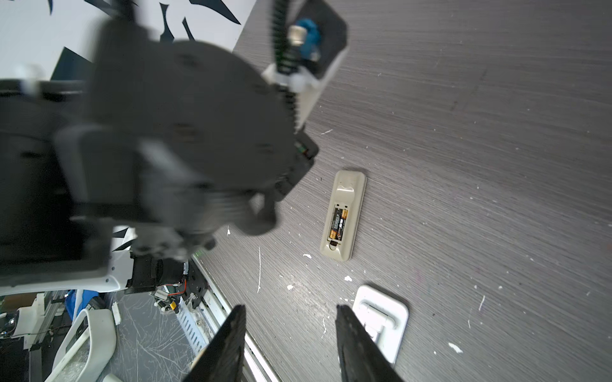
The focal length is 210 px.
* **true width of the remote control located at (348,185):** 5.0 centimeters
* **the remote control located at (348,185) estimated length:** 13.3 centimeters
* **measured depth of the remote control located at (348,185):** 33.7 centimeters
